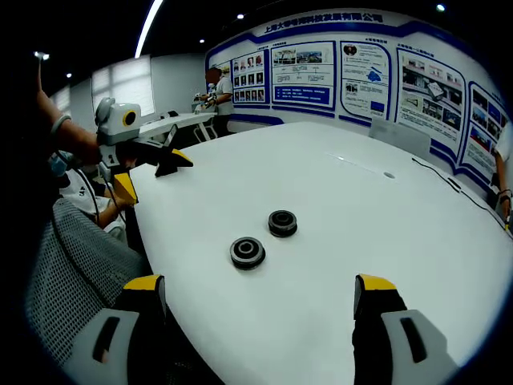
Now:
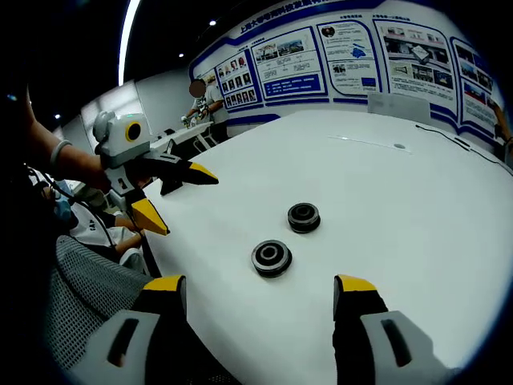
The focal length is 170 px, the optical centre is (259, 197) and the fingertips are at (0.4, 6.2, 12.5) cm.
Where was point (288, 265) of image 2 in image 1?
[261, 261]
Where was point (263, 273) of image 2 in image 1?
[238, 264]
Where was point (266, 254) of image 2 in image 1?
[243, 249]
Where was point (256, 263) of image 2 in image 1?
[233, 255]
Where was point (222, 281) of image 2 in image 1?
[200, 265]
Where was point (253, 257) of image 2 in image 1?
[231, 249]
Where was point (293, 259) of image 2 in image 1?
[267, 257]
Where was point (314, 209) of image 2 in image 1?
[293, 218]
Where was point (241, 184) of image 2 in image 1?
[230, 181]
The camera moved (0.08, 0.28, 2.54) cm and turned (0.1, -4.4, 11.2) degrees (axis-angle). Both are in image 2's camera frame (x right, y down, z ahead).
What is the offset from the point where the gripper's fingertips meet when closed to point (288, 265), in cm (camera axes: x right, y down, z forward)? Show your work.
In image 1: (261, 261)
Lens distortion: small
Without the rotation = (261, 261) rotated by (-0.1, 4.4, -11.2) degrees = (287, 259)
Shift in y = 259 - 265 = -6 px, too small to triangulate
Depth ≈ 17.2 cm
Right of the camera ≈ 3.1 cm
Down from the camera ≈ 7.3 cm
Offset = (right, down, depth) - fingertips = (3.1, 7.3, 17.2) - (0.4, 6.2, 12.5) = (2.7, 1.1, 4.7) cm
Would the fingertips close on that exact spot? no
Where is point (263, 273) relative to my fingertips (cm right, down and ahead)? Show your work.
In image 1: (238, 264)
Lens distortion: small
Without the rotation = (238, 264) rotated by (-0.1, 4.4, -11.2) degrees = (264, 266)
Shift in y = 266 - 273 = -7 px, too small to triangulate
Depth ≈ 16.9 cm
Right of the camera ≈ 0.4 cm
Down from the camera ≈ 8.0 cm
Offset = (right, down, depth) - fingertips = (0.4, 8.0, 16.9) - (0.4, 6.2, 12.5) = (0.0, 1.8, 4.4) cm
Would the fingertips close on that exact spot? no
